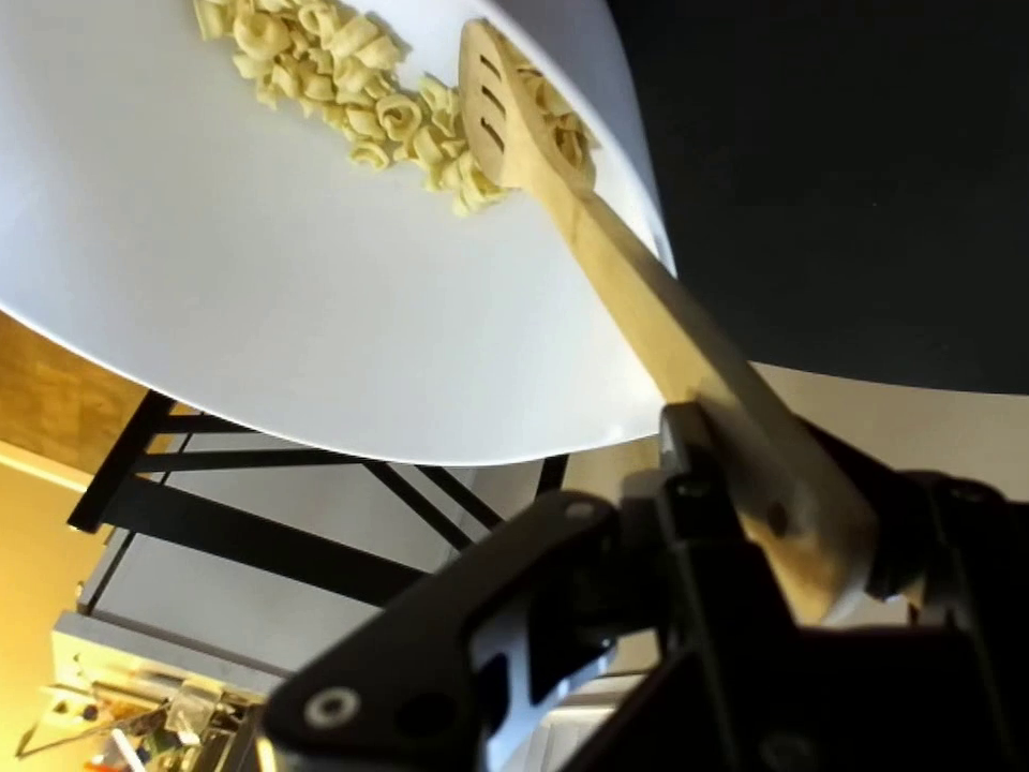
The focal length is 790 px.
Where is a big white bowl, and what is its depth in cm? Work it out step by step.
Position in the image: (233, 290)
Edge pixels: (182, 399), (335, 135)
Size in pixels = √((335 - 182)² + (399 - 135)²) = 305 px
Real size ≈ 14.9 cm
Depth = focal length · real size / size in pixels = 790 · 14.9 / 305 = 38.6 cm
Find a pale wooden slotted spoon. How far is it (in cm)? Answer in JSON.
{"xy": [621, 252], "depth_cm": 20.4}
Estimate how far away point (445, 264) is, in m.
0.395
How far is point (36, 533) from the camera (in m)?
3.916
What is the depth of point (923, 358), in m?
0.473
